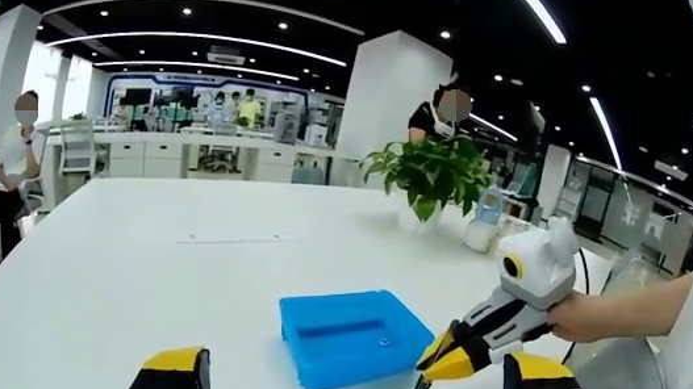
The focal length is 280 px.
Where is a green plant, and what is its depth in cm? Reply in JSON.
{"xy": [439, 171], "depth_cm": 74.8}
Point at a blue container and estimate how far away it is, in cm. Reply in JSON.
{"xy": [346, 339], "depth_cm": 35.2}
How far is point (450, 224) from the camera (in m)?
1.09
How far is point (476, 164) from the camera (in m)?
0.77
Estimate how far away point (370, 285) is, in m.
0.51
